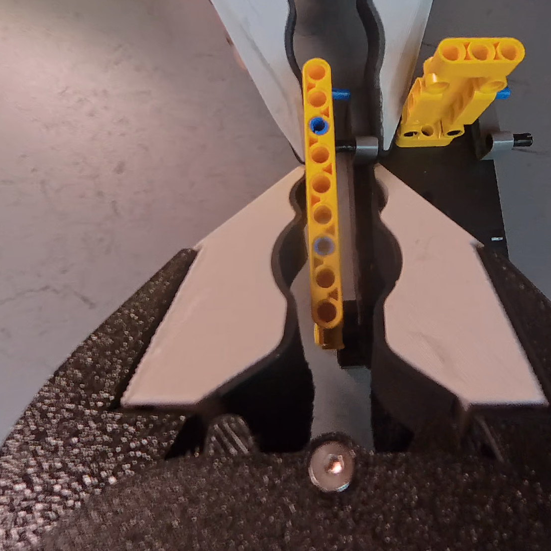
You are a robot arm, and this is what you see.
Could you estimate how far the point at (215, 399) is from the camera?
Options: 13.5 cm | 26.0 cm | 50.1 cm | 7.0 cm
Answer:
7.0 cm
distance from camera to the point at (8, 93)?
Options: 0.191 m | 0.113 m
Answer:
0.191 m
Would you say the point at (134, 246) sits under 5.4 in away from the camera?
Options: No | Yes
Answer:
No
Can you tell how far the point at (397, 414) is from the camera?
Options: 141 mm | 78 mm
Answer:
78 mm
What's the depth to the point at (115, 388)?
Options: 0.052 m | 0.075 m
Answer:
0.075 m
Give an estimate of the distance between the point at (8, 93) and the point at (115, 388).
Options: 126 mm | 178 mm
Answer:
178 mm
